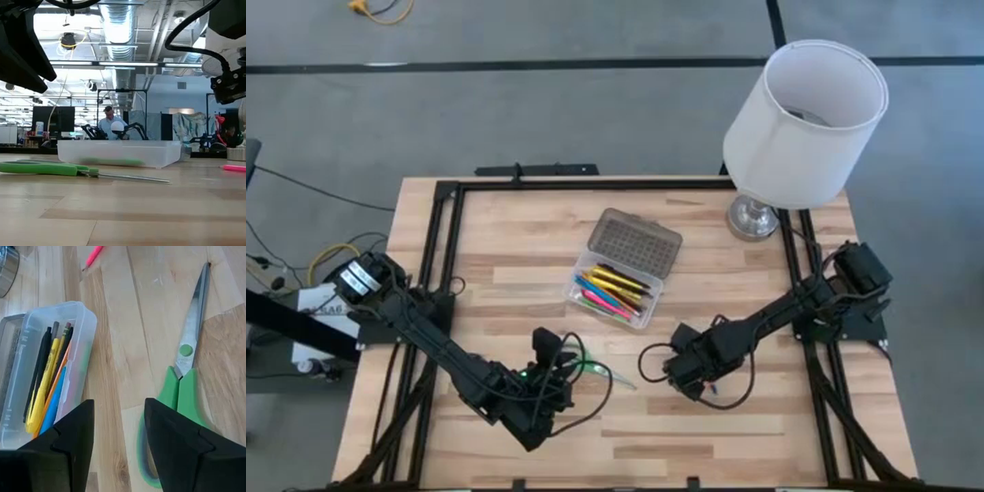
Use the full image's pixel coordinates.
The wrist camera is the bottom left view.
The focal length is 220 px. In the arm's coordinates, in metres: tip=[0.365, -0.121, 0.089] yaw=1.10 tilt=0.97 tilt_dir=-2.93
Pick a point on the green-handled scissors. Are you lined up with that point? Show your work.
Green-handled scissors: pixel (183, 383)
Spot straight below the gripper: (195, 425)
Offset right in the image: about -0.002 m
Offset up in the image: about 0.035 m
Image right, in the arm's axes = (cos(yaw), sin(yaw)) = (cos(1.10), sin(1.10)) = (0.454, 0.891)
Image up, in the arm's axes = (-sin(yaw), cos(yaw)) = (-0.891, 0.454)
Move = offset right * image right + offset up * image up = -0.002 * (0.454, 0.891) + 0.035 * (-0.891, 0.454) = (-0.032, 0.014) m
New position = tip + move = (0.365, -0.121) + (-0.032, 0.014) = (0.333, -0.107) m
Distance to move = sqrt((-0.032)^2 + 0.014^2) = 0.035 m
Lined up (within 0.02 m)? 0.035 >= 0.02, so no
